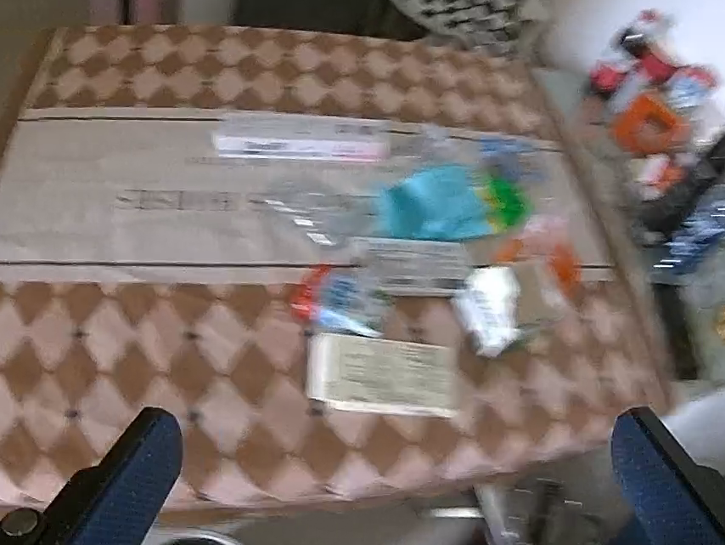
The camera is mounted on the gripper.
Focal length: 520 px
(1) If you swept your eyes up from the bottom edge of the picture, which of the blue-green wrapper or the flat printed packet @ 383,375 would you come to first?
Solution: the flat printed packet
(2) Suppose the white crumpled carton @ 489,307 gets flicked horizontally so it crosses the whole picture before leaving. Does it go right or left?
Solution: left
